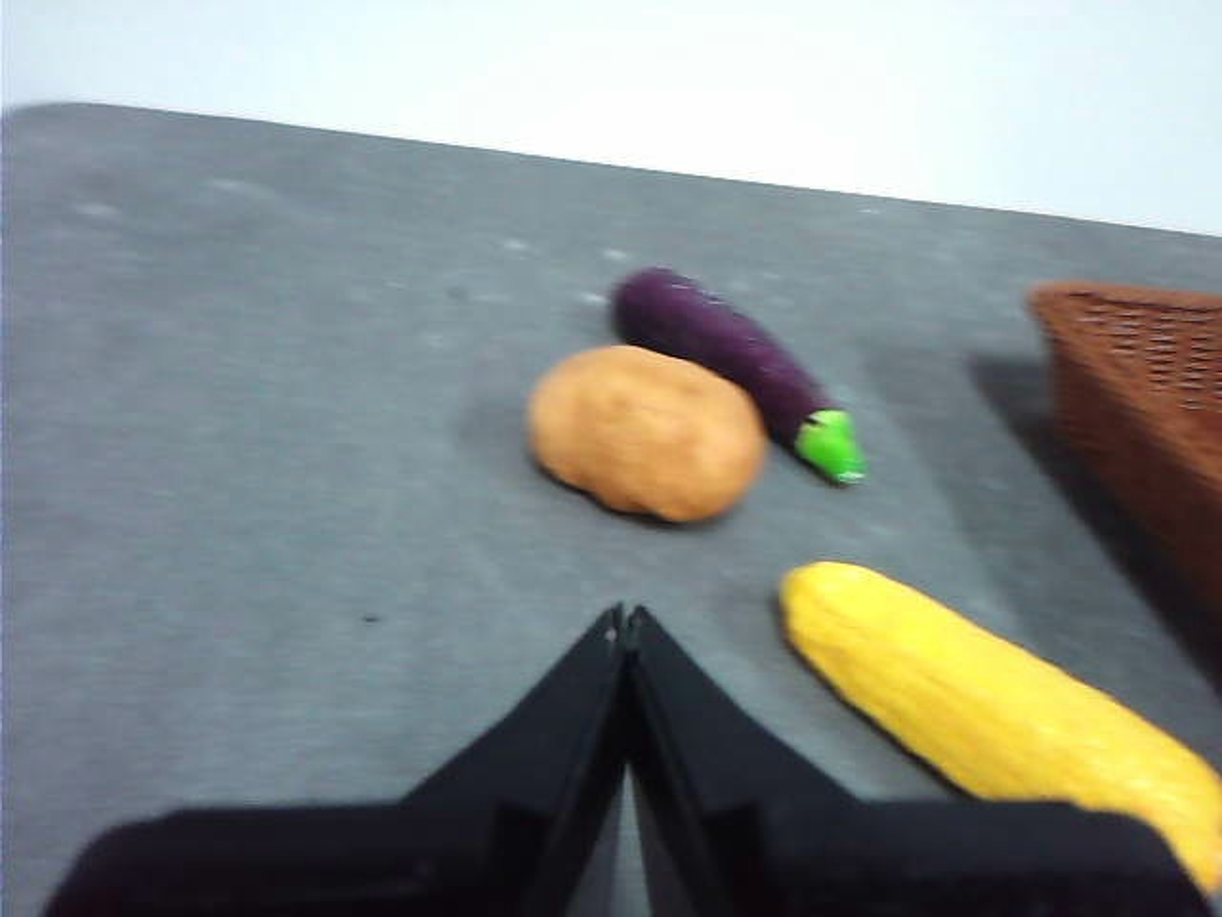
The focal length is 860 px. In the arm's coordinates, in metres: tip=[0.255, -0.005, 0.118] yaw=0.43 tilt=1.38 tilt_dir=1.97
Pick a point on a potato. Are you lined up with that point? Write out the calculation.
Potato: pixel (648, 432)
Where the gripper would land, going straight down: below the image
Offset right in the image ≈ 0.016 m
Offset up in the image ≈ 0.165 m
Image right, in the arm's axes = (cos(yaw), sin(yaw)) = (cos(0.43), sin(0.43)) = (0.909, 0.417)
Image up, in the arm's axes = (-sin(yaw), cos(yaw)) = (-0.417, 0.909)
Move = offset right × image right + offset up × image up = 0.016 × (0.909, 0.417) + 0.165 × (-0.417, 0.909) = (-0.054, 0.157) m
New position = tip + move = (0.255, -0.005) + (-0.054, 0.157) = (0.201, 0.152) m
Length of the move = √((-0.054)² + 0.157²) = 0.166 m
Lined up (within 0.02 m)? 0.166 ≥ 0.02, so no
